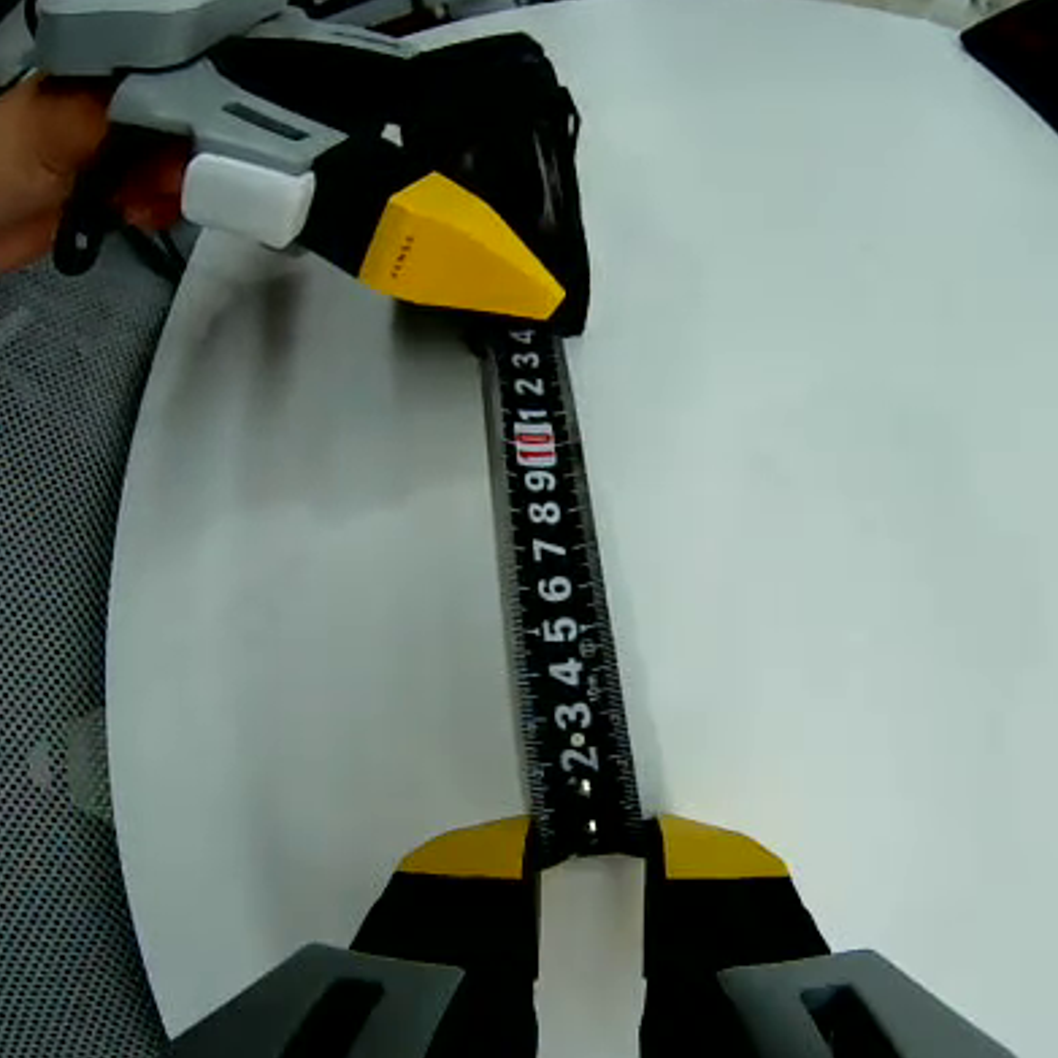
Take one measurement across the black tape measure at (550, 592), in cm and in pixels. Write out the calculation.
True size ≈ 2.1 cm
Edges: (505, 600), (601, 585)
Size in pixels = √((601 − 505)² + (600 − 585)²) = 97 px
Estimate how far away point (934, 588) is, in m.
0.14
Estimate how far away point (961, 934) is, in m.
0.10
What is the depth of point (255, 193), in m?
0.10
